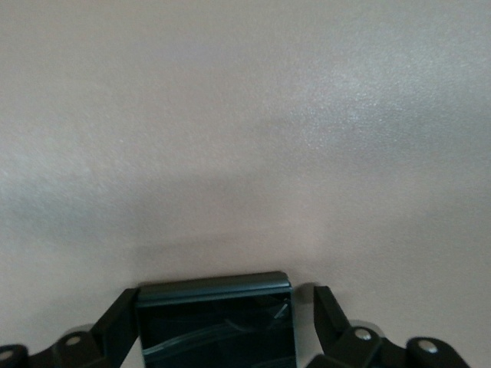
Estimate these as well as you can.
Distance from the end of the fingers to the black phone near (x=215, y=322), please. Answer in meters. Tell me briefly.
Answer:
Measured from the fingertips, the black phone near (x=215, y=322) is 0.028 meters away.
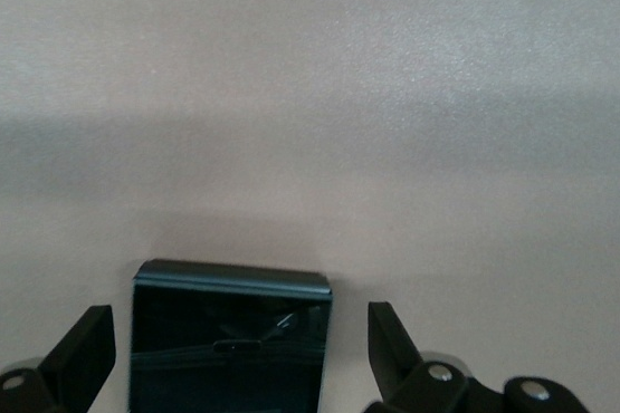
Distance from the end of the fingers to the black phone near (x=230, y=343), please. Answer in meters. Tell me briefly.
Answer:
Measured from the fingertips, the black phone near (x=230, y=343) is 0.012 meters away.
